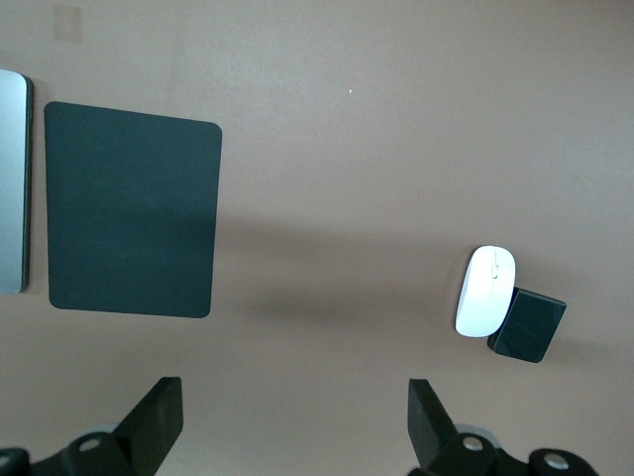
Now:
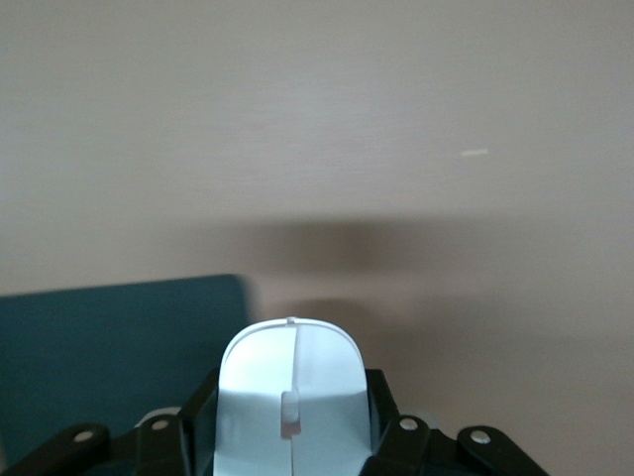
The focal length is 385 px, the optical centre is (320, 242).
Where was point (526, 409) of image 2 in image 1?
[355, 233]
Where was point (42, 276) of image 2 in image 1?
[103, 100]
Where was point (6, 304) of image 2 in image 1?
[77, 112]
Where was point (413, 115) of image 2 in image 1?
[329, 65]
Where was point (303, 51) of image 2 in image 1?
[280, 15]
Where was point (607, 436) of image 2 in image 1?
[390, 254]
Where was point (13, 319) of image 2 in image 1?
[79, 122]
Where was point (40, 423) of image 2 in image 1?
[82, 190]
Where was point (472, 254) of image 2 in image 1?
[343, 144]
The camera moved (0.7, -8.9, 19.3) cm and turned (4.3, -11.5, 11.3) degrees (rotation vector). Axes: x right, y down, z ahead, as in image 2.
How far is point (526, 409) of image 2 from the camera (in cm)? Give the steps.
Same point in image 1: (355, 233)
Lens distortion: small
With the camera's turn undone = (355, 233) rotated by (-4.3, 11.5, -11.3) degrees = (435, 247)
Shift in y = 247 - 409 = -162 px
Pixels from centre = 247 - 242 = 5 px
Depth = (focal length · move down - pixels from centre · move ahead) / shift = (385 · (-8.9) - 5 · 19.3) / (-162) = (-3426.5 - 96.5) / (-162) = -3523 / (-162) = 21.7 cm
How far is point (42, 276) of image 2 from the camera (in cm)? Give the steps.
Same point in image 1: (103, 100)
Lens distortion: small
With the camera's turn undone = (103, 100) rotated by (-4.3, 11.5, -11.3) degrees = (181, 176)
Shift in x = 181 - 42 = 139 px
Pixels from centre = 181 - 320 = -139 px
Depth = (focal length · move right - pixels from centre · move ahead) / shift = (385 · 0.7 - (-139) · 19.3) / 139 = (269.5 - (-2682.7)) / 139 = 2952.2 / 139 = 21.2 cm
